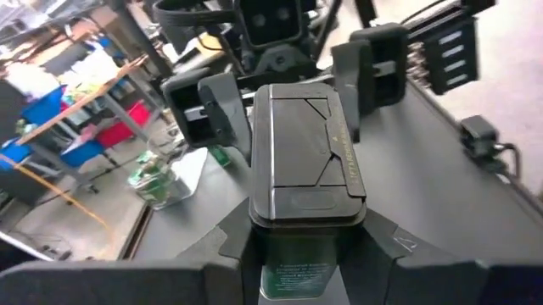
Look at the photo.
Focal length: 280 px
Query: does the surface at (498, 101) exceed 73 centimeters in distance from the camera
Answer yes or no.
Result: yes
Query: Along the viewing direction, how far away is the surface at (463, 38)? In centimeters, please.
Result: Its depth is about 69.3 centimeters.
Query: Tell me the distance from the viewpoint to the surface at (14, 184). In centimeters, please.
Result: I'd estimate 380.7 centimeters.
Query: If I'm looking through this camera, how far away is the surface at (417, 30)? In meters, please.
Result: It's about 0.722 meters away.
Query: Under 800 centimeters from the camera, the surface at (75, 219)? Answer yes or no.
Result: yes
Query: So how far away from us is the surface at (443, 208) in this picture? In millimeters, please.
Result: About 369 millimeters.
